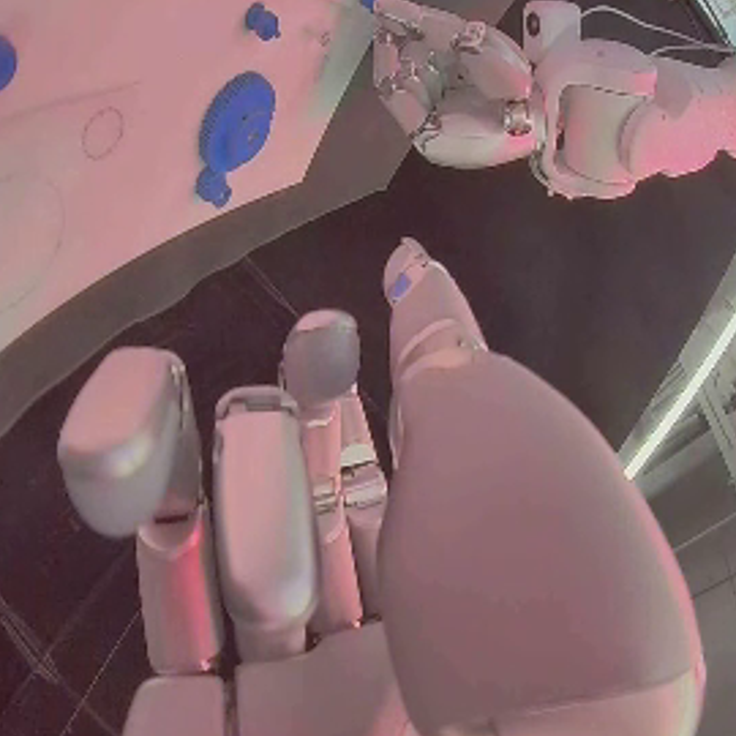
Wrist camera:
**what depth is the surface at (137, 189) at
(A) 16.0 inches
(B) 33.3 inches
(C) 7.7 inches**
(C)

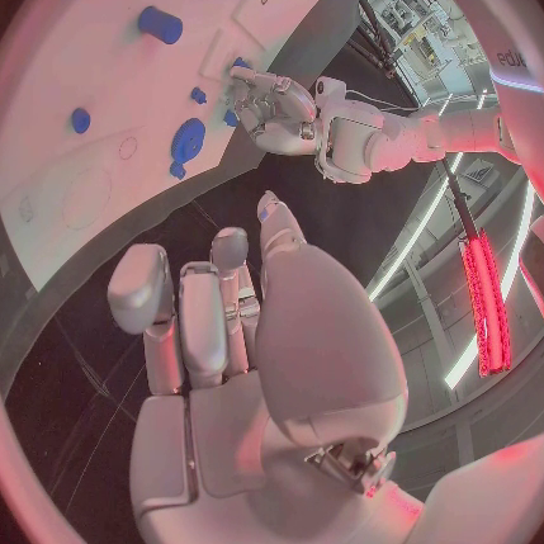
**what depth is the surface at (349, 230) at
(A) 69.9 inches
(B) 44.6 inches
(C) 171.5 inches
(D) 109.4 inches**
(B)

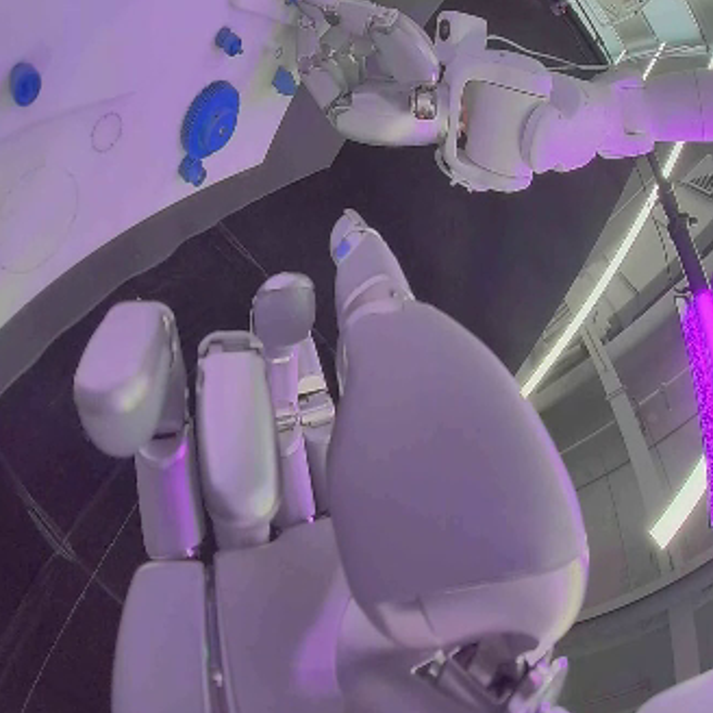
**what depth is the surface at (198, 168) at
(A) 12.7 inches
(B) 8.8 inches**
(B)

